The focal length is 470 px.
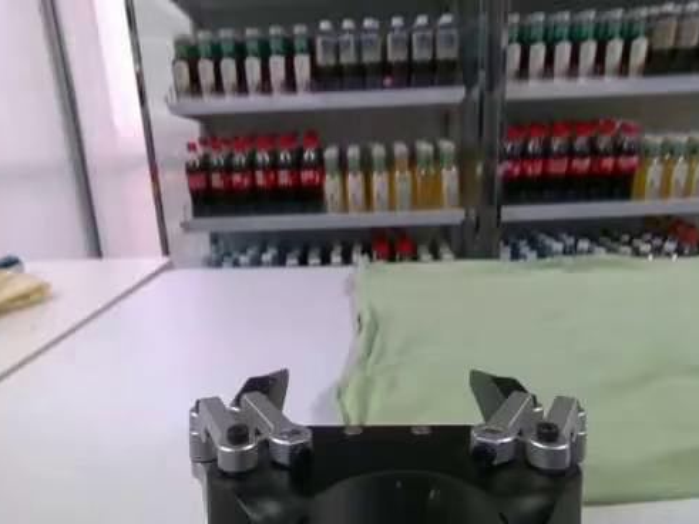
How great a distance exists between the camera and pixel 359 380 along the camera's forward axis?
0.37m

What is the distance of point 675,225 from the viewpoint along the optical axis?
1.59 metres

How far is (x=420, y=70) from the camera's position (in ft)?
4.71

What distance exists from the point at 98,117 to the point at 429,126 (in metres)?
1.50

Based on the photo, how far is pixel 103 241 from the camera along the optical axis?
2298 mm

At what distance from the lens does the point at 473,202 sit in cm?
140.6

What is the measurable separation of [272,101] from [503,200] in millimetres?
767

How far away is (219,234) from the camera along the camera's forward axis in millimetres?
1805

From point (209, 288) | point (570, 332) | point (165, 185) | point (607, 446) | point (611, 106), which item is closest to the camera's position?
point (607, 446)

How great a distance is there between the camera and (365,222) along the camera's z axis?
147.9 cm

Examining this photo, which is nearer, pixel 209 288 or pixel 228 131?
pixel 209 288

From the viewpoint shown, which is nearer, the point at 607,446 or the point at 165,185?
the point at 607,446

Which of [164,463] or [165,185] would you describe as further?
[165,185]

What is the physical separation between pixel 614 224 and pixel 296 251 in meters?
1.15

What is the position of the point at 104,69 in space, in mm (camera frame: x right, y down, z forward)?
(-1087, -855, 2081)

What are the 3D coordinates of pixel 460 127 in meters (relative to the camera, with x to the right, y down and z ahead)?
(0.347, -0.419, 1.471)

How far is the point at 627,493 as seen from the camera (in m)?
0.25

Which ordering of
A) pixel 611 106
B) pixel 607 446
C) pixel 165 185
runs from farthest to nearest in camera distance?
1. pixel 611 106
2. pixel 165 185
3. pixel 607 446

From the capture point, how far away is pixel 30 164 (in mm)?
2091

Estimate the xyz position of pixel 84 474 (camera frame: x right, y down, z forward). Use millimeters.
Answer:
(-165, 132, 287)

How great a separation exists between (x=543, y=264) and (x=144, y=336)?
51.0 centimetres

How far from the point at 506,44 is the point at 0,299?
1276 millimetres

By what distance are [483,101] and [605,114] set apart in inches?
26.74
